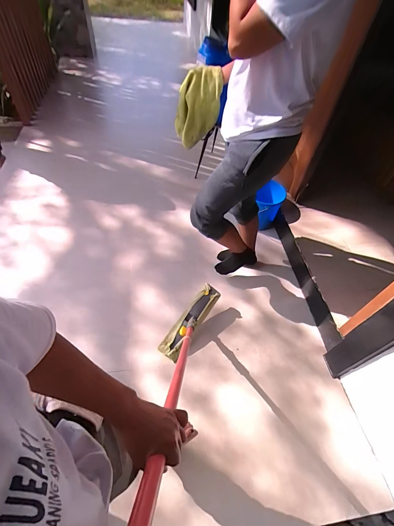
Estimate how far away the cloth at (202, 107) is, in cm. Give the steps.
Edges: (203, 65), (189, 149)
Physical size ≈ 35.7 cm
Size in the image = √((203 − 189)² + (149 − 65)²) = 85 px
Focal length ≈ 270 px
Depth = focal length × physical size / size in the image = 270 × 35.7 / 85 = 113.4 cm
